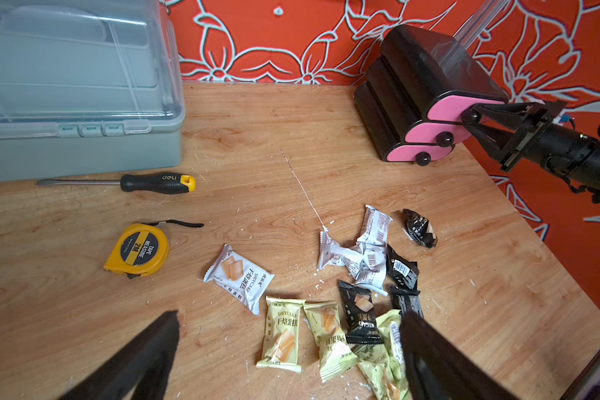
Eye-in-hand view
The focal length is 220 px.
Q: Which word wrongly describes where the black packet seen at <355, 296> is relative to the yellow tape measure seen at <137, 257>, right or left?
A) left B) right
A: A) left
Q: If a loop walks image rows from top to bottom, which of the black packet seen at <355, 296> or the screwdriver seen at <166, 182> does it hit last?
A) the black packet B) the screwdriver
A: A) the black packet
Q: If one arm comes in from the left edge of the photo and another from the right, which arm is farther from the yellow tape measure seen at <137, 257>, right or left?
A) right B) left
A: A) right
Q: After a horizontal flip of this photo, the white packet seen at <230, 266> would be on which side of the gripper: right or left?
A) left B) right
A: B) right
Q: Imagine looking back at the camera from the far side of the scene. Would the screwdriver seen at <166, 182> be on your left or right compared to the black packet seen at <355, 296>?
A) right B) left
A: A) right
